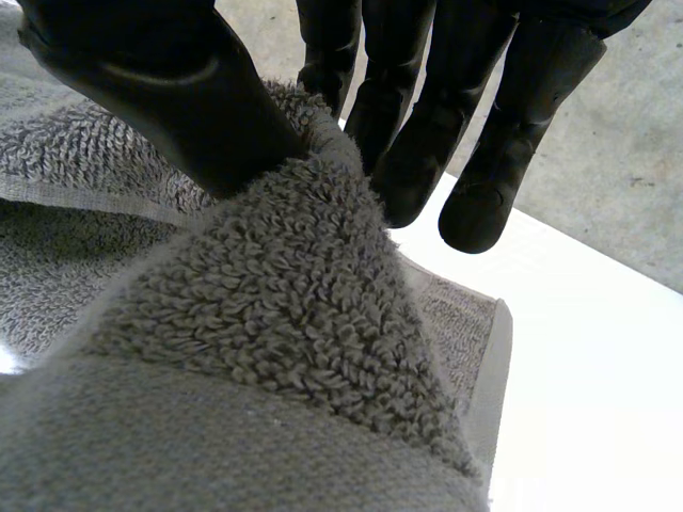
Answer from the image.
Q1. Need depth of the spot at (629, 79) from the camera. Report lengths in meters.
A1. 0.532 meters

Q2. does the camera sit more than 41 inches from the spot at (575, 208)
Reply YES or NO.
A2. NO

